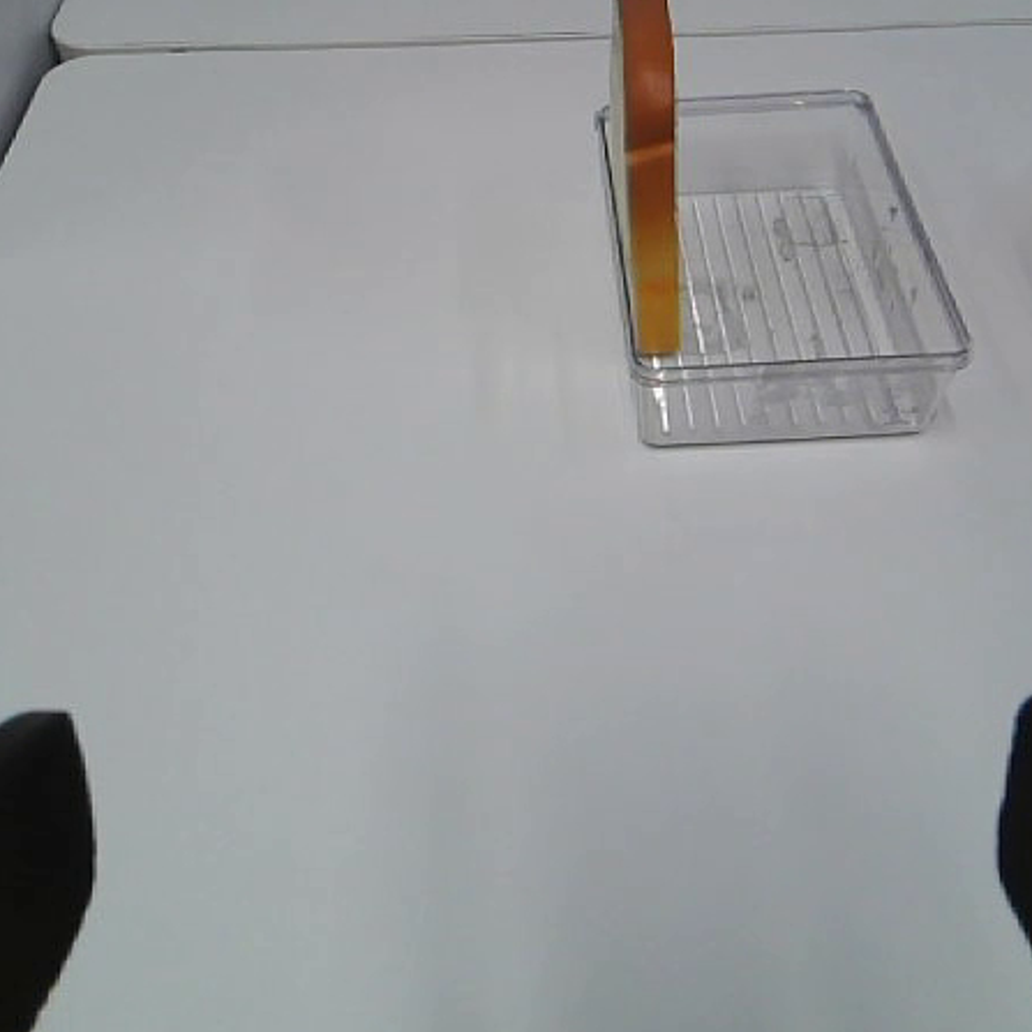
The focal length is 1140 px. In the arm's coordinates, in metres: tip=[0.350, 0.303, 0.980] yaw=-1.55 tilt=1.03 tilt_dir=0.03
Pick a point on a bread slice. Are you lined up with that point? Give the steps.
Bread slice: pixel (645, 102)
Where the gripper would land if lowered vertically: below the image
Offset right in the image ≈ 0.039 m
Offset up in the image ≈ 0.334 m
Image right, in the arm's axes = (cos(yaw), sin(yaw)) = (cos(-1.55), sin(-1.55)) = (0.021, -1.000)
Image up, in the arm's axes = (-sin(yaw), cos(yaw)) = (1.000, 0.021)
Move = offset right × image right + offset up × image up = 0.039 × (0.021, -1.000) + 0.334 × (1.000, 0.021) = (0.335, -0.032) m
Goal = tip + move = (0.350, 0.303) + (0.335, -0.032) = (0.685, 0.271) m
Length of the move = √(0.335² + (-0.032)²) = 0.337 m
Lined up (within 0.02 m)? 0.337 ≥ 0.02, so no
